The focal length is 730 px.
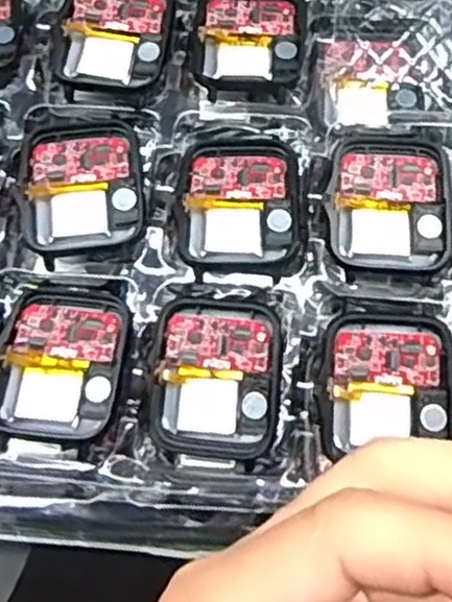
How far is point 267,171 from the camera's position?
0.230 metres

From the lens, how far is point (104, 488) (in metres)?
0.225

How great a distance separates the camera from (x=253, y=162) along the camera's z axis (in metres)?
0.231

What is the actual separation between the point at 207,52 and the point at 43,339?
0.347 feet

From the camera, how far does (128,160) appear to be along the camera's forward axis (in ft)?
0.761

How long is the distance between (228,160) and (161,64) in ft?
0.128

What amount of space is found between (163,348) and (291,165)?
0.069 meters

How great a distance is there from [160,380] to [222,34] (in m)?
0.114

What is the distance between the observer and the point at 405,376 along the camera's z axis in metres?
0.217

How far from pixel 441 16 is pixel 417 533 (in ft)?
0.556

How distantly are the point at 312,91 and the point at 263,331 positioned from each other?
0.086 meters

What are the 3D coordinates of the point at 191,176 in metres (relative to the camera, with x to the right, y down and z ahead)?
(-0.011, -0.040, 0.230)

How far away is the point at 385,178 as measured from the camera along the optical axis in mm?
227

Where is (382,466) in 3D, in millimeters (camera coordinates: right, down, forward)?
(37, 37, 180)

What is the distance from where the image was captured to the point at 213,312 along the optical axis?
0.726ft

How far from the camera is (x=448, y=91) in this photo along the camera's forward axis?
235 millimetres

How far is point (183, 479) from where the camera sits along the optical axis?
22.5 centimetres

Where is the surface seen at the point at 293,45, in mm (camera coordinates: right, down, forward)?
(23, -85, 231)
